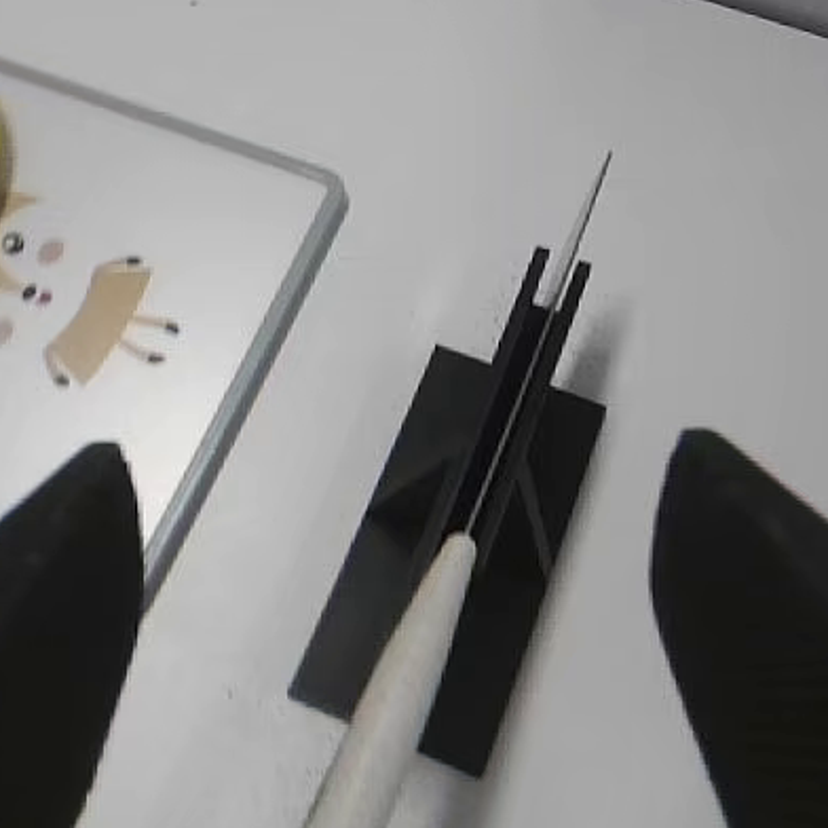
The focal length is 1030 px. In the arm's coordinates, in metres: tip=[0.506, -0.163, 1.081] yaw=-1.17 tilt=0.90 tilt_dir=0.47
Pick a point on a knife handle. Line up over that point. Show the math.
Knife handle: pixel (408, 685)
Going straight down, the gripper lands at: (458, 738)
Gap right in the picture ≈ -0.009 m
Gap up in the picture ≈ 0.002 m
Picture right, in the arm's axes = (cos(yaw), sin(yaw)) = (cos(-1.17), sin(-1.17)) = (0.390, -0.921)
Picture up, in the arm's axes = (-sin(yaw), cos(yaw)) = (0.921, 0.390)
Move = gap right × picture right + gap up × picture up = -0.009 × (0.390, -0.921) + 0.002 × (0.921, 0.390) = (-0.002, 0.009) m
New position = tip + move = (0.506, -0.163) + (-0.002, 0.009) = (0.504, -0.154) m
Distance to move = √((-0.002)² + 0.009²) = 0.009 m
Lined up already (within 0.02 m)? 0.009 < 0.02, so yes
